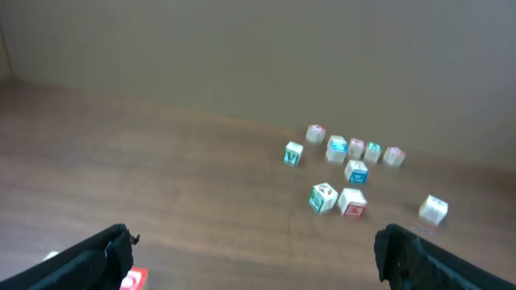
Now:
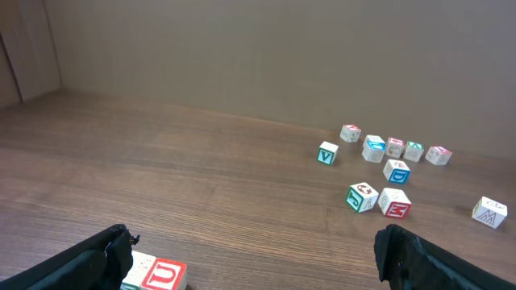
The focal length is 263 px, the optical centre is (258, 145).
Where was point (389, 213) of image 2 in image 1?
[347, 212]
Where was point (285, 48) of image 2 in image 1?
[253, 49]
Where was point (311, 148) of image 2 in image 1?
[277, 148]
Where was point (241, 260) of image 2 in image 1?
[204, 263]
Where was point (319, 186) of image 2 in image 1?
[283, 187]
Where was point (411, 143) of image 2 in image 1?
[371, 144]
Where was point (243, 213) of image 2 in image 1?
[207, 215]
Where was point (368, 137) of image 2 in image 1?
[331, 137]
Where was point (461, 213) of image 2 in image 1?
[410, 211]
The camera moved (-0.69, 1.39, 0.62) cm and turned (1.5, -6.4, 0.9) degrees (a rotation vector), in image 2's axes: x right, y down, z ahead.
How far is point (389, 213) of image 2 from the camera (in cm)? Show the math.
Same point in image 1: (347, 212)
Lens distortion: small
With the camera's turn undone = (347, 212) rotated by (-1.5, 6.4, -0.9) degrees = (383, 221)
Disparity in y = 221 - 213 = 8 px, too small to triangulate
Estimated depth ≈ 37.8 cm
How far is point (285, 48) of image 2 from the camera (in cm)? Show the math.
Same point in image 1: (253, 49)
Lens distortion: small
With the camera's turn undone = (253, 49) rotated by (-1.5, 6.4, -0.9) degrees = (281, 56)
Disparity in y = 56 - 48 = 8 px, too small to triangulate
Estimated depth ≈ 55.5 cm
